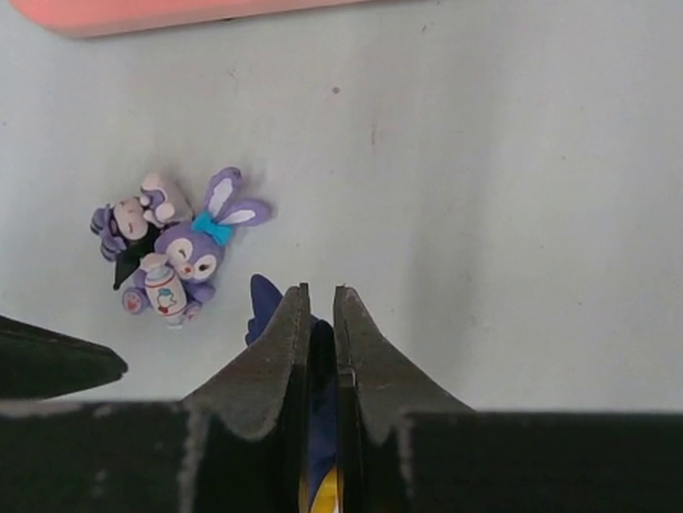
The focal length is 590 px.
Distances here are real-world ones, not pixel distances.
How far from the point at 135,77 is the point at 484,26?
22.1 cm

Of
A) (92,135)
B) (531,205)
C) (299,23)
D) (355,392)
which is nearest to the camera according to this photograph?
(355,392)

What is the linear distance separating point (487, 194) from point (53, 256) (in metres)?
0.28

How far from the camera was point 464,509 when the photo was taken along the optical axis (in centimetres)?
3.1

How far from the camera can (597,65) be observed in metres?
0.28

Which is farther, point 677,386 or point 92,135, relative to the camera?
point 92,135

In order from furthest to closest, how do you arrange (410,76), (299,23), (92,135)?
(92,135)
(299,23)
(410,76)

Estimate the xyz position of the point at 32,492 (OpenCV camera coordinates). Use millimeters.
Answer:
(-17, 13, 31)

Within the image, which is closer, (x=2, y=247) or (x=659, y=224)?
(x=659, y=224)

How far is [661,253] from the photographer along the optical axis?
0.26 metres

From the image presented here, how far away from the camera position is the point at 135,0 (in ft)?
1.14

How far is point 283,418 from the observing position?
0.07 metres

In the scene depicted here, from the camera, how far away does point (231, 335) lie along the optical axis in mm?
330

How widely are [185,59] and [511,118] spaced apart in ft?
0.67

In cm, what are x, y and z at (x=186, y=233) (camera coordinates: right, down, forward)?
(-8.2, -1.2, 31.1)

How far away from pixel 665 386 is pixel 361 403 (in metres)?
0.22

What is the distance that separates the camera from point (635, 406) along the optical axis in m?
0.26

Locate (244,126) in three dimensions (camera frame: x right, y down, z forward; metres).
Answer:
(-0.057, -0.076, 0.342)

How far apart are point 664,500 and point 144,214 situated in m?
0.32

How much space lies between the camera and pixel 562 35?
0.28 meters

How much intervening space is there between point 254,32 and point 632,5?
0.20 meters

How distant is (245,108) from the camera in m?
0.34

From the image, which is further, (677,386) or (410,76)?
(410,76)
